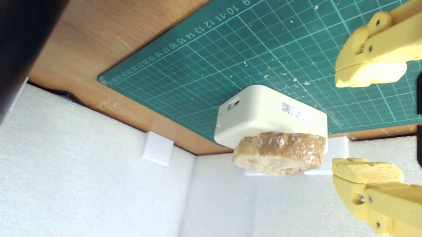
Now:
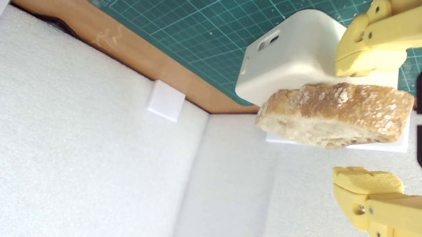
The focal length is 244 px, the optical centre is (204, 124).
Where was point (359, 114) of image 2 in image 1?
[292, 152]
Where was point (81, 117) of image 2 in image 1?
[87, 170]
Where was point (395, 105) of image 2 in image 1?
[313, 145]
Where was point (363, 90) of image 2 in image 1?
[293, 136]
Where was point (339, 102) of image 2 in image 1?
[280, 145]
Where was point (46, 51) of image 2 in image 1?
[58, 118]
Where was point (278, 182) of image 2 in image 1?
[259, 209]
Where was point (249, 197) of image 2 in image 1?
[236, 225]
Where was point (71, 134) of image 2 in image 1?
[79, 185]
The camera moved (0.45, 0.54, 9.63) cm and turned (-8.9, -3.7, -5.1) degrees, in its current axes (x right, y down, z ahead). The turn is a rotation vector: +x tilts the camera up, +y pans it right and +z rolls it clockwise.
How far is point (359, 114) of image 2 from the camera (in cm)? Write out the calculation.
In image 1: (292, 152)
Lens distortion: small
Corrected for the turn = (292, 152) rotated by (8.9, 3.7, 5.1) degrees = (308, 123)
Disparity in x = 308 - 359 = -51 px
Pixels from centre = 308 - 204 = 104 px
Depth = (focal length * move right - pixels from centre * move ahead) / disparity = (244 * 0.45 - 104 * 9.63) / (-51) = (109.8 - 1001.52) / (-51) = -891.72 / (-51) = 17.5 cm
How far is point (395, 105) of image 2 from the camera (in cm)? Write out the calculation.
In image 1: (313, 145)
Lens distortion: small
Corrected for the turn = (313, 145) rotated by (8.9, 3.7, 5.1) degrees = (331, 118)
Disparity in x = 331 - 395 = -64 px
Pixels from centre = 331 - 204 = 127 px
Depth = (focal length * move right - pixels from centre * move ahead) / disparity = (244 * 0.45 - 127 * 9.63) / (-64) = (109.8 - 1223.01) / (-64) = -1113.21 / (-64) = 17.4 cm
